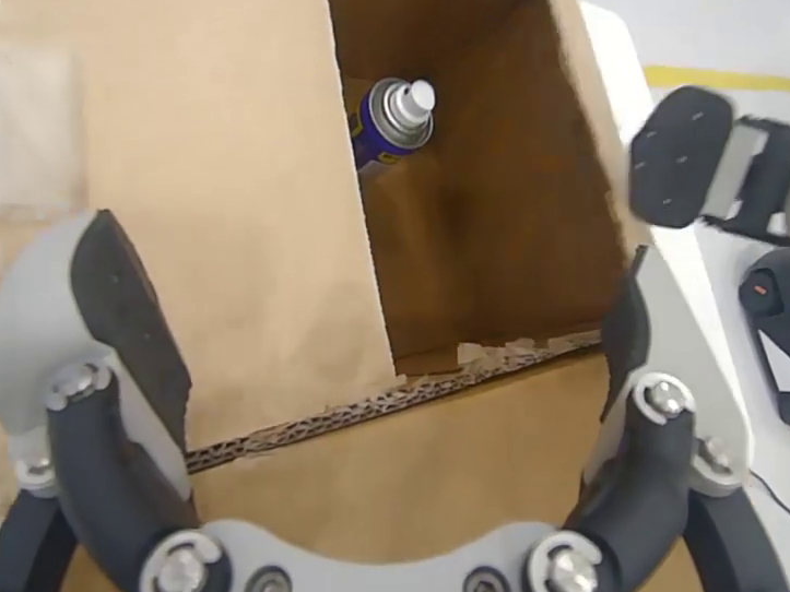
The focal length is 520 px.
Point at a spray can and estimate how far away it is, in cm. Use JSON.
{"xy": [398, 118], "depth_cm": 36.3}
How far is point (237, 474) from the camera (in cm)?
14.6
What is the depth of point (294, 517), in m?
0.151
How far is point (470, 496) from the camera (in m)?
0.183
